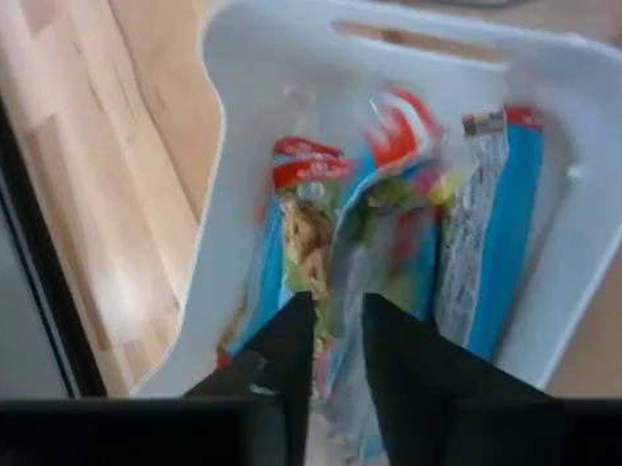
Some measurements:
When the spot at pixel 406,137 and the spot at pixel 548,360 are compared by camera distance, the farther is the spot at pixel 406,137.
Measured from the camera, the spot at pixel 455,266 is 17.4 cm away.
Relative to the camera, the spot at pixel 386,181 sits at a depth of 17.2 cm.
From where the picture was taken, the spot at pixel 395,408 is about 7.7 cm away.
